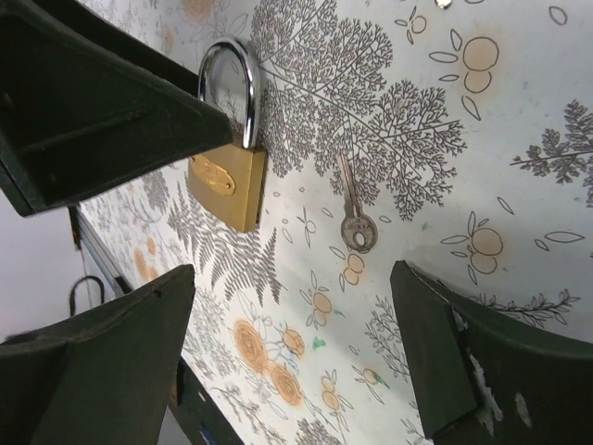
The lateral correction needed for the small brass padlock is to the left.
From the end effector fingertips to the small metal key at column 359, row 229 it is 37 mm.
